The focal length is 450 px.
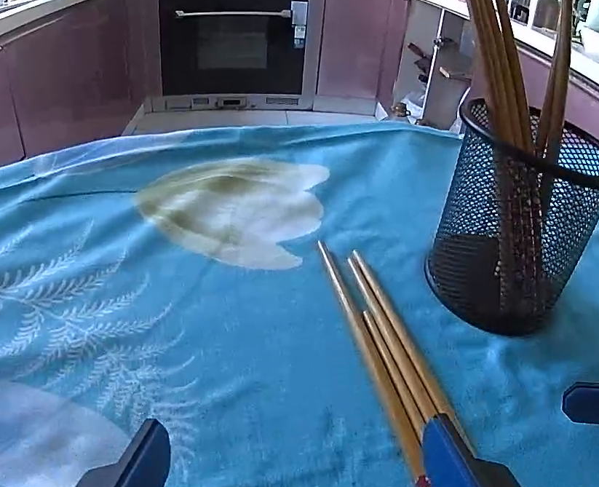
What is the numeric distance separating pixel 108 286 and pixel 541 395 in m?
0.23

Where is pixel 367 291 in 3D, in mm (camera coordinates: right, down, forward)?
(35, 24, 228)

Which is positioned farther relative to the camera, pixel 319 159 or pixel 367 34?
pixel 367 34

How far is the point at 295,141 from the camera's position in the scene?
364 millimetres

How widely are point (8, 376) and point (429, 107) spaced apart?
1.79 metres

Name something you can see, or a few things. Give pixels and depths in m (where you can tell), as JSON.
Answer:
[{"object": "black mesh cup", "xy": [525, 231]}, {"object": "table", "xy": [1, 304], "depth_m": 0.202}, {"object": "oven", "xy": [237, 35], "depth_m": 2.134}]

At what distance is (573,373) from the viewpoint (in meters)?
0.19

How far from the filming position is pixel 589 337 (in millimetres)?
215

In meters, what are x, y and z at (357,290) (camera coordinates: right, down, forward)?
(0.030, 0.024, 0.232)

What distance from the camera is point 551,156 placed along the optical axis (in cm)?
21.4

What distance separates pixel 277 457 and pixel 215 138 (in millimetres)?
258

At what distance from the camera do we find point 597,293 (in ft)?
0.82

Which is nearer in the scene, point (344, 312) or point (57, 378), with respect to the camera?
point (57, 378)

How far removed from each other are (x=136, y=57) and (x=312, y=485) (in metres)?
2.33

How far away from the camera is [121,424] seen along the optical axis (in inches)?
6.23

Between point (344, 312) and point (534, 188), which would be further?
point (344, 312)

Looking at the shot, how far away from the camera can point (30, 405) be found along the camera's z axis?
158mm

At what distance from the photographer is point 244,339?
0.20 metres
